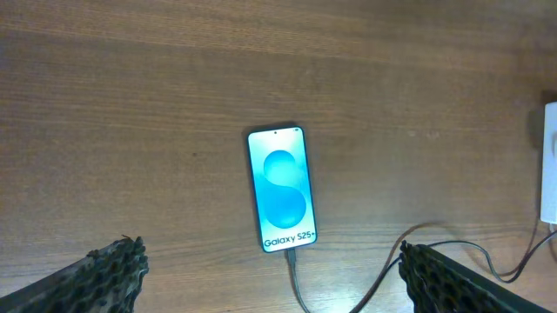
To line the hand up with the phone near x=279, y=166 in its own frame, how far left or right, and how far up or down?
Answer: 0.1 in to the right, then 3.9 in down.
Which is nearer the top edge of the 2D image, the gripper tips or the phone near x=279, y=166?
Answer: The phone near x=279, y=166.
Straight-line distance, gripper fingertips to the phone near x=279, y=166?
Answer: 10.6 in.
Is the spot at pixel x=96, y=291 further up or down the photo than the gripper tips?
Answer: Down.
